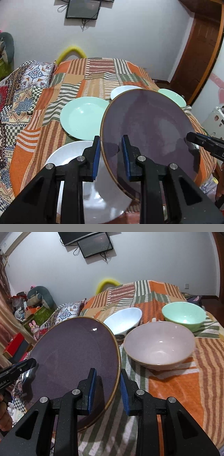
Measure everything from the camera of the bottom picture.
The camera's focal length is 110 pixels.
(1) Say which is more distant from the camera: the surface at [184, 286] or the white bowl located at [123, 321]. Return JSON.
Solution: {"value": "surface at [184, 286]"}
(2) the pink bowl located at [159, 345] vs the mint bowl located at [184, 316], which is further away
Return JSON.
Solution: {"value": "mint bowl"}
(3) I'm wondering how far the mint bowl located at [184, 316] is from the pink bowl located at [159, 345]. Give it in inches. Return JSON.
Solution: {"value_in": 6.5}
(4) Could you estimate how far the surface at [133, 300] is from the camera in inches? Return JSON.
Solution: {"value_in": 21.7}
